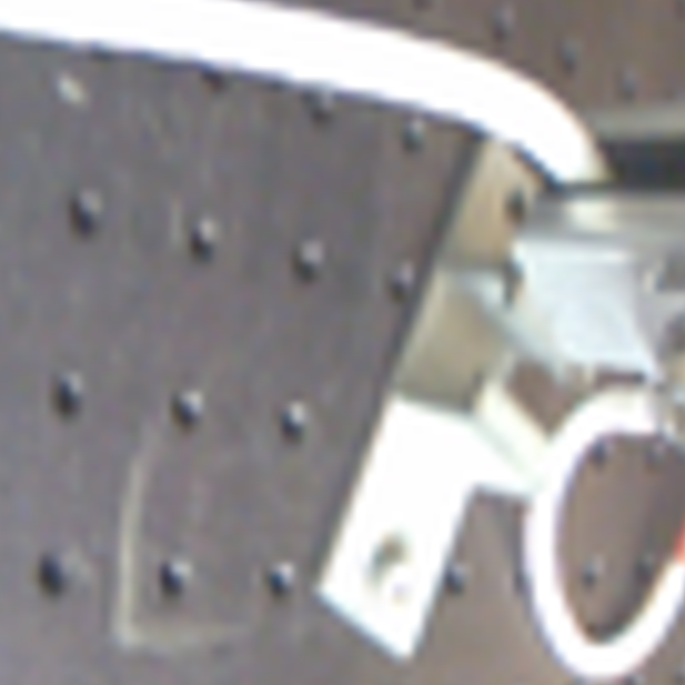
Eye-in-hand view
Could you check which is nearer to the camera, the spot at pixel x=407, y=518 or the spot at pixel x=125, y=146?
The spot at pixel x=125, y=146
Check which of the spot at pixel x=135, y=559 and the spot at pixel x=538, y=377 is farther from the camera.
The spot at pixel x=538, y=377
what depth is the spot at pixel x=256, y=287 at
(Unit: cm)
21.1 cm
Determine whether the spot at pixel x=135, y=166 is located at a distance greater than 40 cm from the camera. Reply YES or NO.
NO
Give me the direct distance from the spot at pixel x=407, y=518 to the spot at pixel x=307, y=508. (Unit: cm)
2.6 cm
